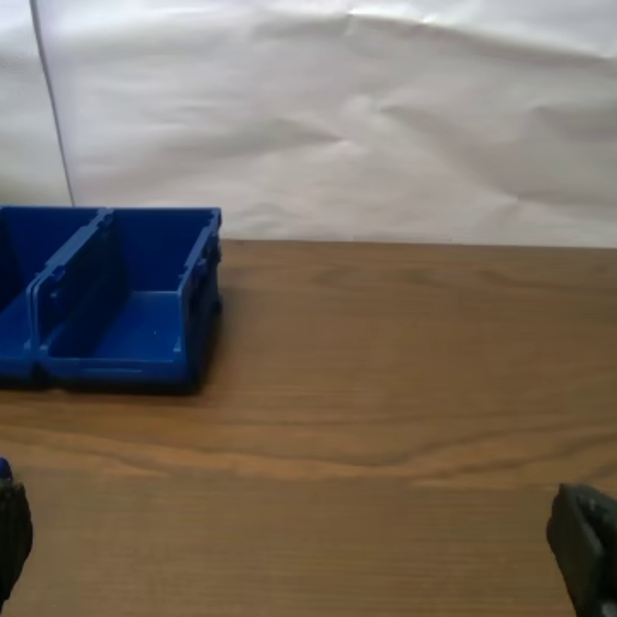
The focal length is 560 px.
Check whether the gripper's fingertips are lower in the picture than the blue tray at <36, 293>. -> yes
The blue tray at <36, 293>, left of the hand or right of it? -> left
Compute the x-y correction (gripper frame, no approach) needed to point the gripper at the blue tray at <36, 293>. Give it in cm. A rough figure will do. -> 17 cm to the left, 8 cm down
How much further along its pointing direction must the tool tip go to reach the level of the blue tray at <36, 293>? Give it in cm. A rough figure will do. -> about 24 cm
